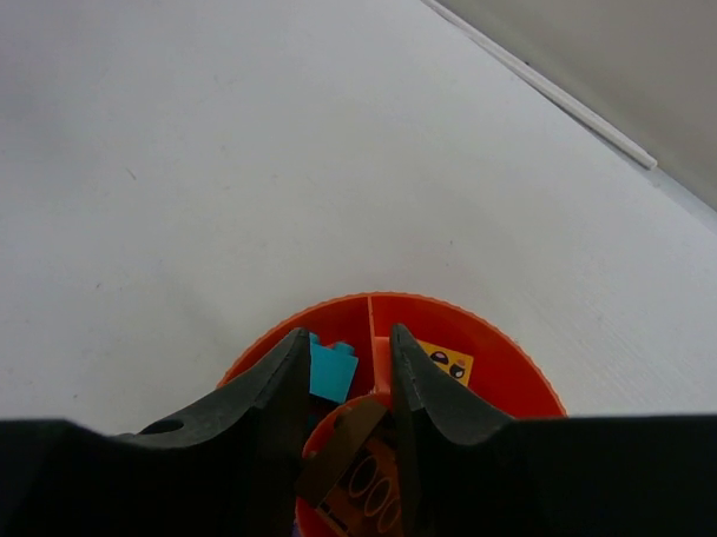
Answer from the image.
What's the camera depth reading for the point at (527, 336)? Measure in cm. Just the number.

28.5

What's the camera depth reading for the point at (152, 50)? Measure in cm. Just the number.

36.6

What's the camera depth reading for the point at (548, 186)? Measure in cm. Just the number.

32.5

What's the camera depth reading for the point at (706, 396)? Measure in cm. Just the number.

27.3

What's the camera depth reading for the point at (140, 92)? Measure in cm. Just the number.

34.9

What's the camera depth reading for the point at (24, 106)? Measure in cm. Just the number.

34.3

